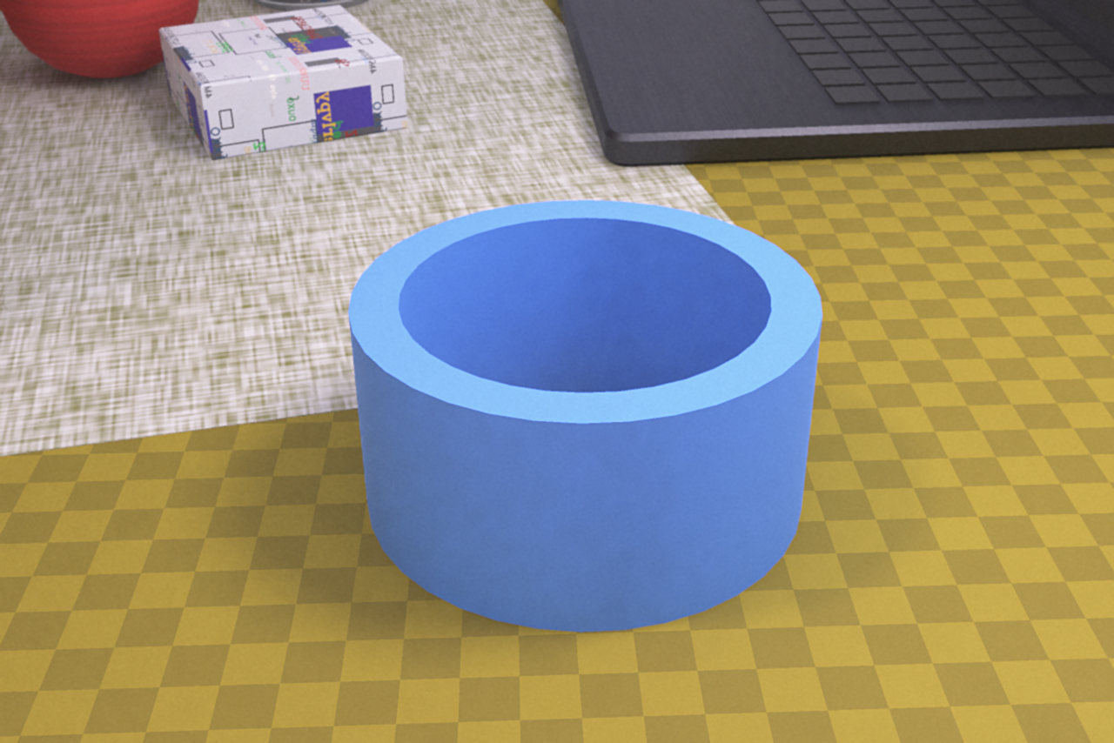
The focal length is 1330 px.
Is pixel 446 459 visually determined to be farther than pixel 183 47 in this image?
No

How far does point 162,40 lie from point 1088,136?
1.114 ft

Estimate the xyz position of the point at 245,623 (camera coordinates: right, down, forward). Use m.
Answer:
(-0.061, 0.049, 0.260)

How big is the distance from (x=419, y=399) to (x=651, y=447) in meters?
0.043

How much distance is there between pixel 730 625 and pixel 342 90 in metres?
0.282

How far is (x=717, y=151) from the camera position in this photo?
454 millimetres

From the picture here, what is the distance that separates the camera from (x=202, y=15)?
24.30 inches

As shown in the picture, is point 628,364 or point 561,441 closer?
point 561,441

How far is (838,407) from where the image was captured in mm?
325

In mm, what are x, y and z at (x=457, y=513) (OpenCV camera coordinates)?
(-19, 27, 251)

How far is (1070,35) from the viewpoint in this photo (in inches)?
21.30

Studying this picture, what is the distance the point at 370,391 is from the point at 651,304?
8.3 cm

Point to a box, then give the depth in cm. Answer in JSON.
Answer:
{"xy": [283, 80], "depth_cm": 46.1}

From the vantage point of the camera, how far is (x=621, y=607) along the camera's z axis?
254 mm

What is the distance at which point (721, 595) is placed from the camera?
0.862 ft

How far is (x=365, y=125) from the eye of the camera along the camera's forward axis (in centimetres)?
48.1

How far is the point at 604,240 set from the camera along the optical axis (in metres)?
0.308

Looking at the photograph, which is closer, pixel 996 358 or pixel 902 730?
pixel 902 730
